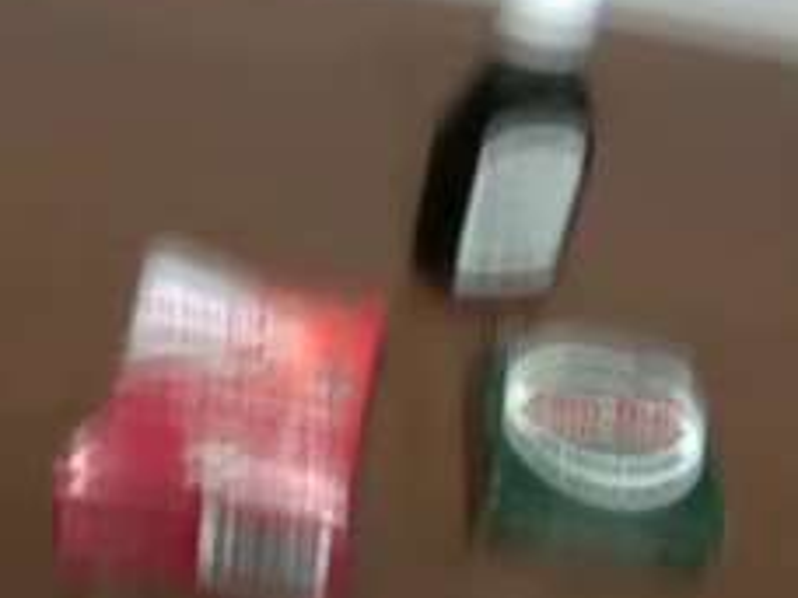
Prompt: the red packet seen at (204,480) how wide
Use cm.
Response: 6

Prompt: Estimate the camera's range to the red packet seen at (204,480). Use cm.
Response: 26

